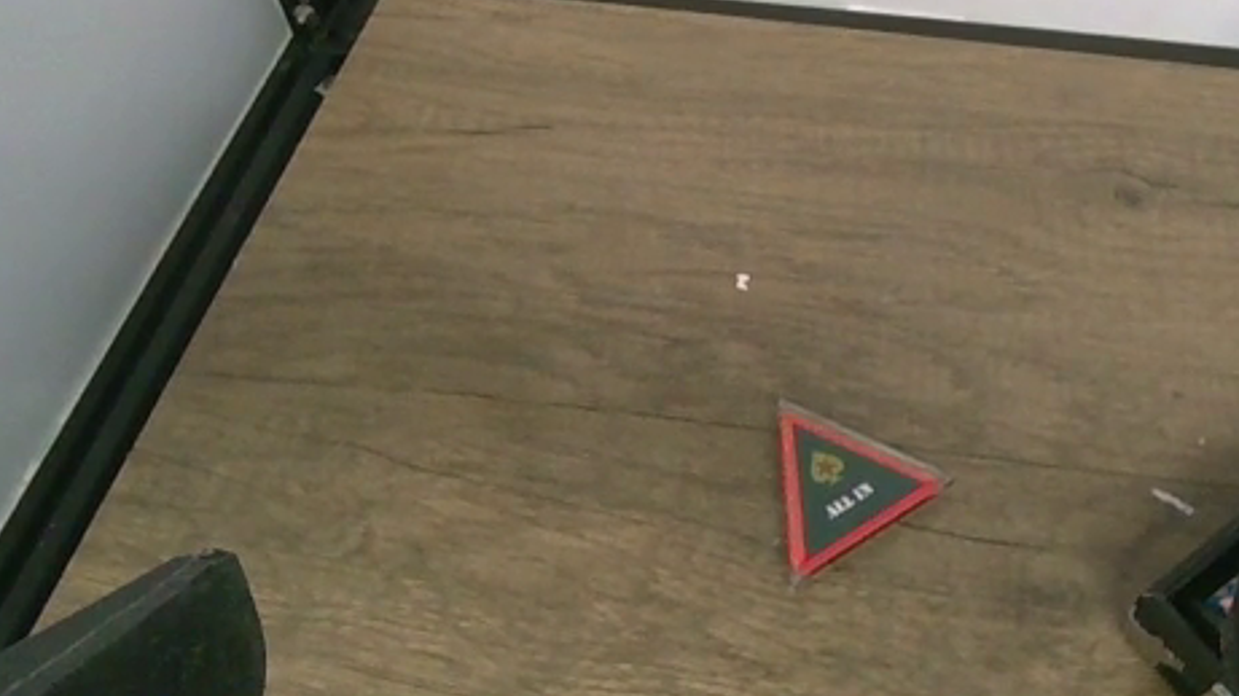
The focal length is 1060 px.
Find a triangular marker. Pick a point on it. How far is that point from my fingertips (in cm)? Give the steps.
Where the fingertips would meet: at (745, 613), depth ≈ 9.5 cm
Triangular marker: at (850, 487), depth ≈ 37.5 cm
Ahead = object depth − fingertip depth = 37.5 − 9.5 = 28.0 cm
Right of the fingertips ≈ 3.9 cm
Down from the fingertips ≈ 5.7 cm
Straight-line distance = √(ahead² + right² + down²) = √(28.0² + 3.9² + 5.7²) = 28.8 cm
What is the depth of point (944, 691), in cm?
33.7
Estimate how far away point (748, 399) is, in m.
0.404
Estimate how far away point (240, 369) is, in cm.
41.2
